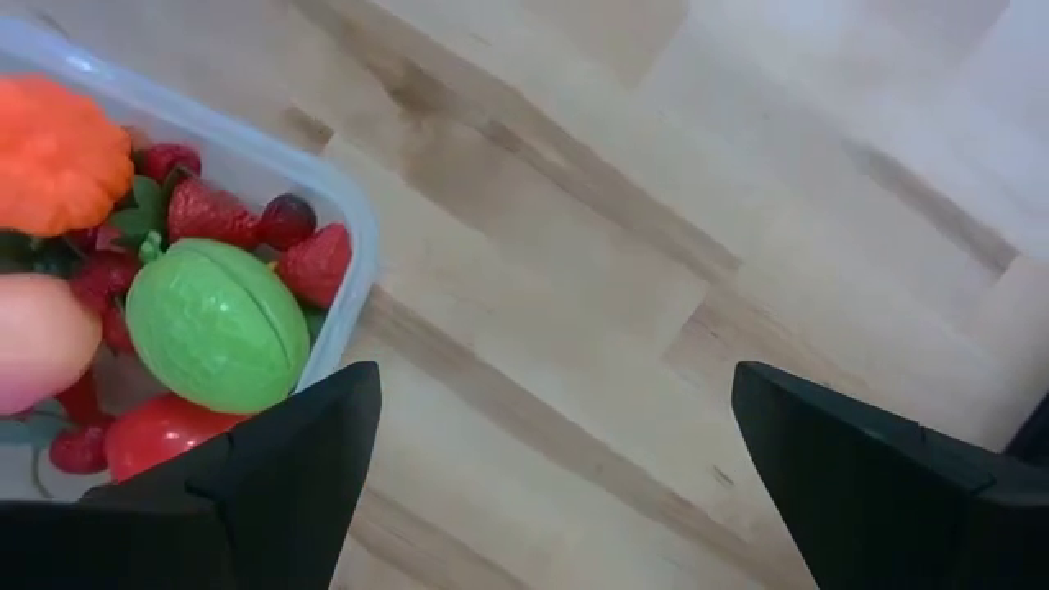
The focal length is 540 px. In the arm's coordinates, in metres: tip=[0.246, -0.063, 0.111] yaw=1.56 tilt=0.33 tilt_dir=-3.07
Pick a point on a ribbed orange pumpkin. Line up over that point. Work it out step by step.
Ribbed orange pumpkin: at (68, 166)
Where the gripper would land: (555, 326)
Gap right in the image ~ -0.162 m
Gap up in the image ~ 0.058 m
Image right, in the arm's axes = (cos(yaw), sin(yaw)) = (cos(1.56), sin(1.56)) = (0.011, 1.000)
Image up, in the arm's axes = (-sin(yaw), cos(yaw)) = (-1.000, 0.011)
Move = gap right * image right + gap up * image up = -0.162 * (0.011, 1.000) + 0.058 * (-1.000, 0.011) = (-0.060, -0.161) m
New position = tip + move = (0.246, -0.063) + (-0.060, -0.161) = (0.186, -0.224) m
Distance to move = sqrt((-0.060)**2 + (-0.161)**2) = 0.172 m
Lined up before moving (within 0.02 m)? 0.172 >= 0.02, so no
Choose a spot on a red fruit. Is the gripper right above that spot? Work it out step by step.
Red fruit: at (315, 263)
Where the gripper would land: (555, 326)
Gap right in the image ~ -0.093 m
Gap up in the image ~ 0.027 m
Image right, in the arm's axes = (cos(yaw), sin(yaw)) = (cos(1.56), sin(1.56)) = (0.011, 1.000)
Image up, in the arm's axes = (-sin(yaw), cos(yaw)) = (-1.000, 0.011)
Move = gap right * image right + gap up * image up = -0.093 * (0.011, 1.000) + 0.027 * (-1.000, 0.011) = (-0.028, -0.093) m
New position = tip + move = (0.246, -0.063) + (-0.028, -0.093) = (0.218, -0.156) m
Distance to move = sqrt((-0.028)**2 + (-0.093)**2) = 0.097 m
Lined up (within 0.02 m)? 0.097 >= 0.02, so no
